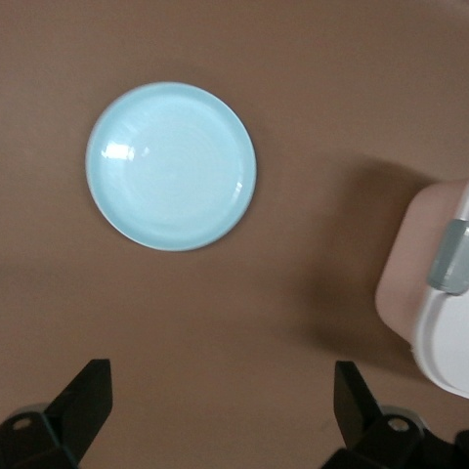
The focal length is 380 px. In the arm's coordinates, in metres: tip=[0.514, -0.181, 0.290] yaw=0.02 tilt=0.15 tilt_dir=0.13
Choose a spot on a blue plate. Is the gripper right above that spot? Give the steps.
Blue plate: pixel (172, 163)
Spot straight below the gripper: (201, 273)
Error right in the image: about -0.029 m
Error up in the image: about 0.131 m
Image right, in the arm's axes = (cos(yaw), sin(yaw)) = (cos(0.02), sin(0.02)) = (1.000, 0.020)
Image up, in the arm's axes = (-sin(yaw), cos(yaw)) = (-0.020, 1.000)
Move = error right * image right + error up * image up = -0.029 * (1.000, 0.020) + 0.131 * (-0.020, 1.000) = (-0.032, 0.130) m
Target = tip + move = (0.514, -0.181) + (-0.032, 0.130) = (0.482, -0.051) m
Length of the move = sqrt((-0.032)^2 + 0.130^2) = 0.134 m
Lined up (within 0.02 m)? 0.134 >= 0.02, so no
